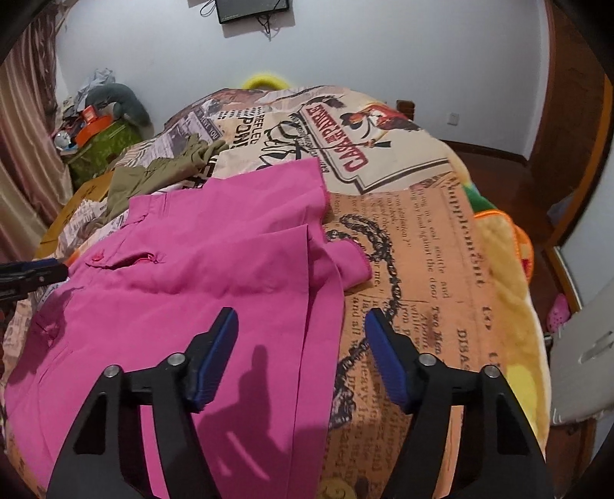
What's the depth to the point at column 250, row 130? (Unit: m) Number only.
0.491
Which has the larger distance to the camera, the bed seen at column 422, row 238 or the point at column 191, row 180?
point at column 191, row 180
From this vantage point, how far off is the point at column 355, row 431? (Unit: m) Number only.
0.111
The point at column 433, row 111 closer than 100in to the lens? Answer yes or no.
yes
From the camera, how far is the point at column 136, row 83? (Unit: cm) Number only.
101.4
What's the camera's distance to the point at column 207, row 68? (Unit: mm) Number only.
1037
